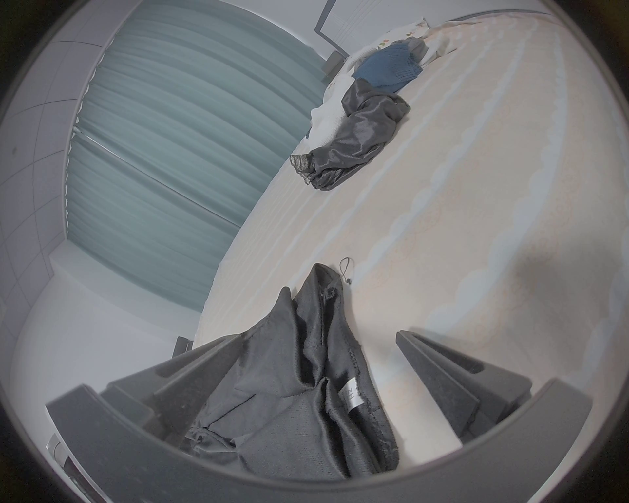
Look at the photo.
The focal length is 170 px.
### Estimate the distance from the camera to point column 240, row 317. [inches]
13.7 inches

### What's the distance from my viewpoint to point column 308, row 261 (inches)?
8.9 inches

### Point column 218, row 113 — depth (inches)?
40.5 inches

### I need the actual distance from point column 238, row 166 to point column 235, row 167, not the on-screen one. [inches]
1.0 inches

### At what distance from the camera does point column 275, row 361 appear (inches)?
6.2 inches

### How far is point column 218, row 113 located from point column 308, row 261 (inches)?
62.9 inches

